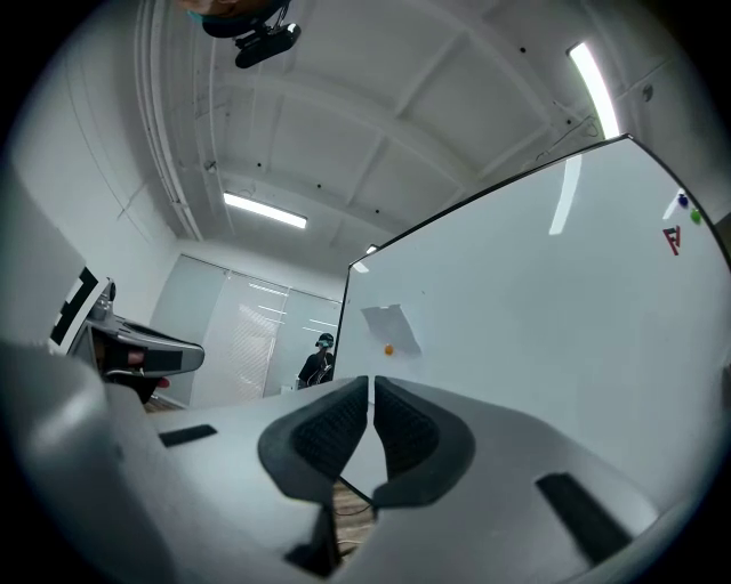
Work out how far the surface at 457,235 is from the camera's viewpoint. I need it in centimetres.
46.8 centimetres
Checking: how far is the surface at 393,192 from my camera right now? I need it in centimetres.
269.7 centimetres
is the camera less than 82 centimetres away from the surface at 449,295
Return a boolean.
true
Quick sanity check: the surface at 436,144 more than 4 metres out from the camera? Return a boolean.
false
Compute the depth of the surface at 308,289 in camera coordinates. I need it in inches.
132.3 inches
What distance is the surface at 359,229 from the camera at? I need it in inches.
131.2 inches
